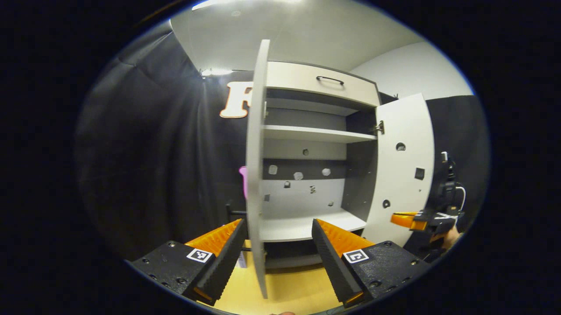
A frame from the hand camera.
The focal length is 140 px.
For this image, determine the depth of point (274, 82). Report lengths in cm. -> Approximately 39.9 cm.
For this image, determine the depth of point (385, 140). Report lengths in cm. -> Approximately 43.2 cm.
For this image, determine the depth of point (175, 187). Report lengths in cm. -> Approximately 57.6 cm.
